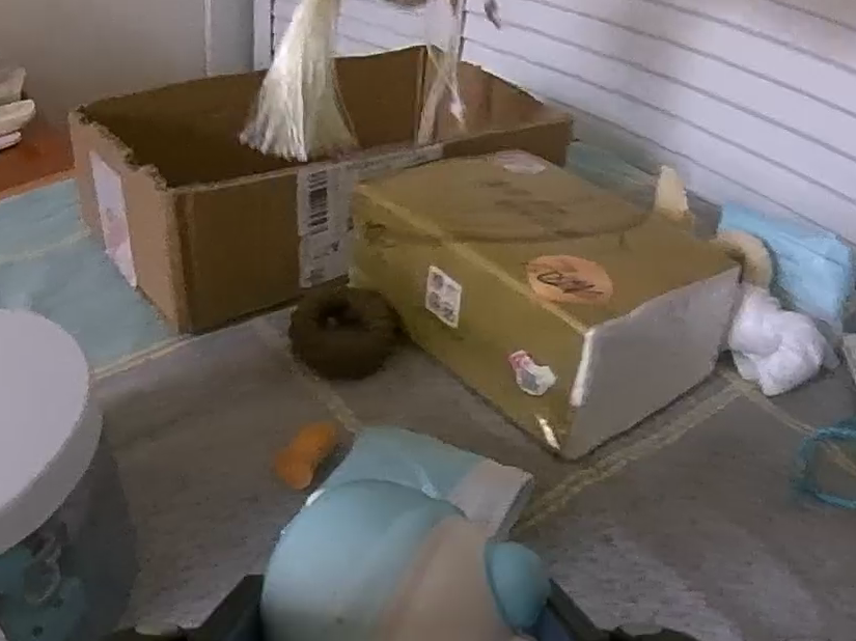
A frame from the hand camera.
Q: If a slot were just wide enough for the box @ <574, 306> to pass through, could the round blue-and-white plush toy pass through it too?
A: yes
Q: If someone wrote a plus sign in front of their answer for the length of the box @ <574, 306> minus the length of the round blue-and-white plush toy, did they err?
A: no
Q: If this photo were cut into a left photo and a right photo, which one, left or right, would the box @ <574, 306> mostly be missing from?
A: left
